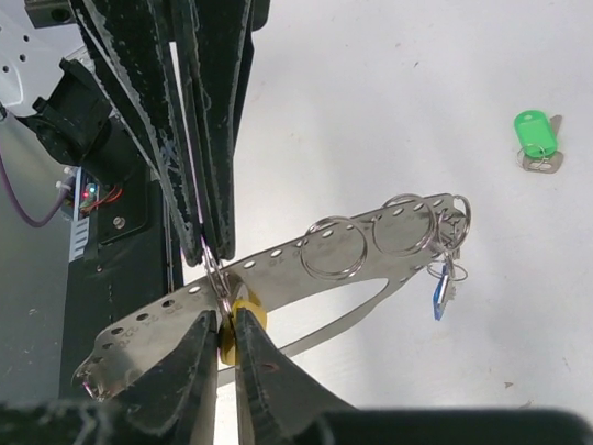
Give the lateral move that would center the gripper on the green key at x=532, y=122. Report lengths in meters. A rough figure will do. Format: JSON Count right as positive. -> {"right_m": 0.24}
Along the gripper's pointing direction, would the green key at x=532, y=122 lie beyond a 0.1 meters advance? Format: JSON -> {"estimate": true}
